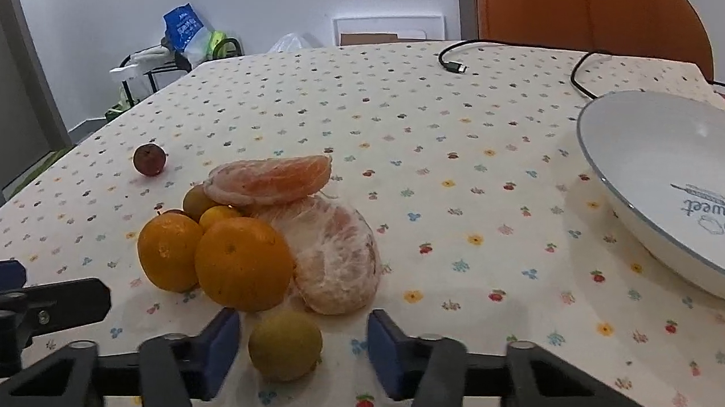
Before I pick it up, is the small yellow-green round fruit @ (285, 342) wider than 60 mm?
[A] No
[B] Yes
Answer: A
